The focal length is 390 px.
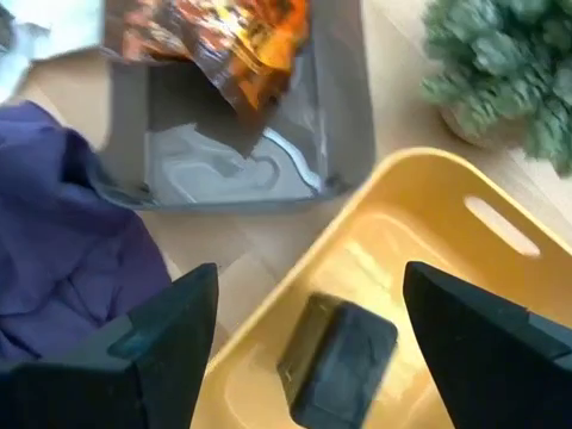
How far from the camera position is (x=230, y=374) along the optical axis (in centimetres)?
24.7

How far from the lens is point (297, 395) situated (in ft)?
0.575

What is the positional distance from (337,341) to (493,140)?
0.569ft

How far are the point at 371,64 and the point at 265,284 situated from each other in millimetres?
180

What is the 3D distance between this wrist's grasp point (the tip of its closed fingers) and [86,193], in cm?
13.1

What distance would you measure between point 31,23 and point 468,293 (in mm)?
293

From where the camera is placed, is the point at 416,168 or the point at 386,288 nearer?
the point at 416,168

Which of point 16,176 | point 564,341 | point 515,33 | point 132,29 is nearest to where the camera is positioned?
point 564,341

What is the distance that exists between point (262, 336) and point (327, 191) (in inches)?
4.20

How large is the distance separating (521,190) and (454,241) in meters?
0.078

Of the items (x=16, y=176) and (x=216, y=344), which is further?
(x=216, y=344)

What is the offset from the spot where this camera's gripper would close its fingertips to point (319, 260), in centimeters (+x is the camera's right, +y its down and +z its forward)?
(1.5, 1.2, 15.3)

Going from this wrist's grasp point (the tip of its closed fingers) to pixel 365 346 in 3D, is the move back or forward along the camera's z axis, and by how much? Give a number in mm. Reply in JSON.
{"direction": "forward", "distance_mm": 67}

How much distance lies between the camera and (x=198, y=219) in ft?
0.860

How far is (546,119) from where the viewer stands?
7.96 inches

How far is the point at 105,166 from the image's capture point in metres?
0.200

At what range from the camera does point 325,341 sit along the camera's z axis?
0.178 metres

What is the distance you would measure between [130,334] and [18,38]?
0.916ft

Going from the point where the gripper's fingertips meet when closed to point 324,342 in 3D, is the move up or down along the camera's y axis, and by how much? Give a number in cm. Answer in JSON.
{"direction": "down", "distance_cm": 4.0}

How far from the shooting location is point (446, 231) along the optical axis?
0.256 meters

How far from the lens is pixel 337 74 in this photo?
0.804 feet

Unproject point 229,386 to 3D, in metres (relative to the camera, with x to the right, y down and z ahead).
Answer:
(-0.036, 0.110, 0.245)

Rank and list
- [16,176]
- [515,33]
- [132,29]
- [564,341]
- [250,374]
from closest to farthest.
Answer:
[564,341]
[16,176]
[515,33]
[132,29]
[250,374]

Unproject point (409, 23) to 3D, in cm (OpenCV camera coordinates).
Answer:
(9.5, -14.8, 29.9)

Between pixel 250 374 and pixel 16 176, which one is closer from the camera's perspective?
pixel 16 176

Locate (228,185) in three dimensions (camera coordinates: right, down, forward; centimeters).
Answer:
(-4.0, -2.0, 26.8)

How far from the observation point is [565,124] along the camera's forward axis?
0.203m
